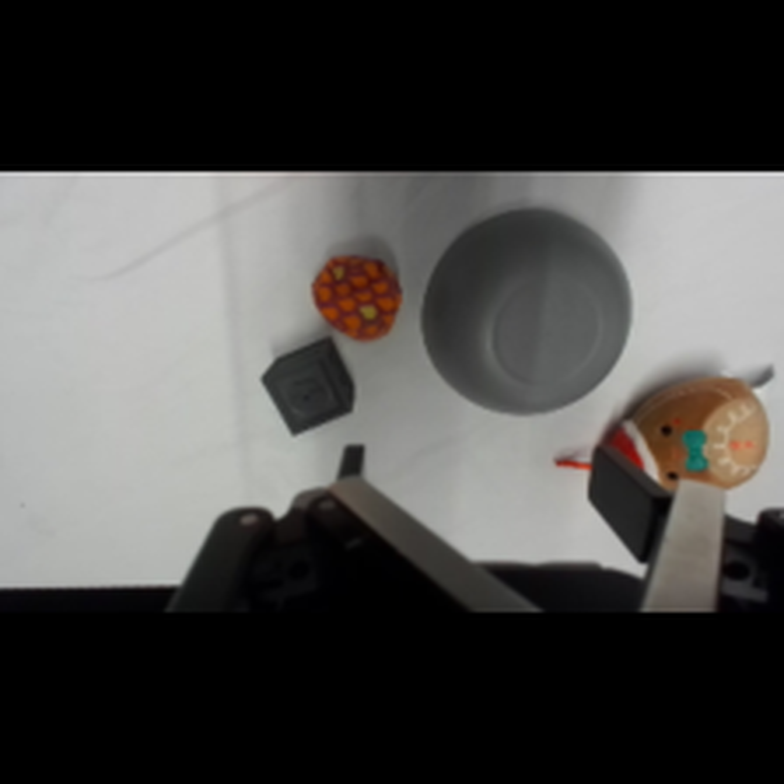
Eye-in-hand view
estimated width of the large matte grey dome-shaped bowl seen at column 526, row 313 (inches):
6.1
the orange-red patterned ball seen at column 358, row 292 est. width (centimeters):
6.4
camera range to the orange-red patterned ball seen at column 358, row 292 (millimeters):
320
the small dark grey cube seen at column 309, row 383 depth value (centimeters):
33.9
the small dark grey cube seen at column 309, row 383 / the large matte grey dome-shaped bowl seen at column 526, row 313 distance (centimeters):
17.5
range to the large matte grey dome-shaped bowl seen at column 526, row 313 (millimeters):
313
